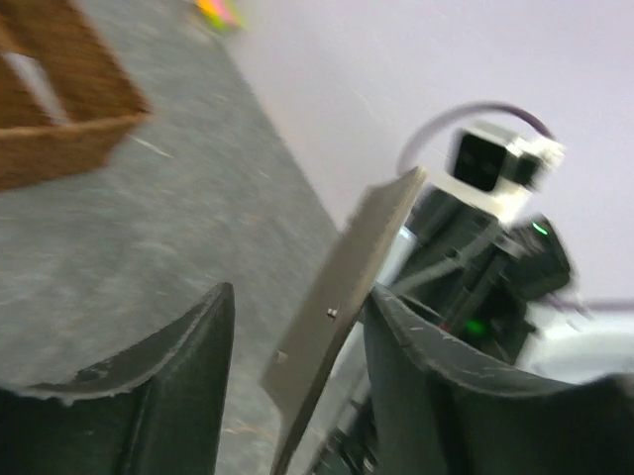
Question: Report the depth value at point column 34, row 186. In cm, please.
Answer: 33.4 centimetres

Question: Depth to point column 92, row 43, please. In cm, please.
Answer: 37.4 centimetres

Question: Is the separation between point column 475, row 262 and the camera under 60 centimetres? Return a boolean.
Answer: true

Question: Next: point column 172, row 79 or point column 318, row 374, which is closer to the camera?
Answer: point column 318, row 374

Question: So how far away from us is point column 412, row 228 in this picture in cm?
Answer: 29.3 centimetres

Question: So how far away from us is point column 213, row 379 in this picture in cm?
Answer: 11.9 centimetres

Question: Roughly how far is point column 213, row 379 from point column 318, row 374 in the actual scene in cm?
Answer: 3.0 centimetres

